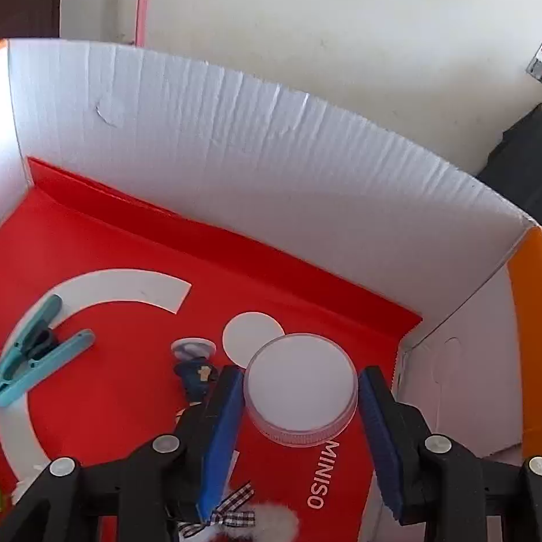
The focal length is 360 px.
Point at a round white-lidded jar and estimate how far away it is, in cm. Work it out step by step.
Pixel: (300, 388)
Edges: (300, 332), (300, 447)
Apparent size = 447 − 332 = 115 px
Actual size ≈ 4.0 cm
Depth = focal length × actual size / apparent size = 360 × 4.0 / 115 = 12.5 cm
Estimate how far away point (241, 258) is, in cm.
18.8
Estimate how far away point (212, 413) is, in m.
0.091
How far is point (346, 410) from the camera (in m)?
0.112
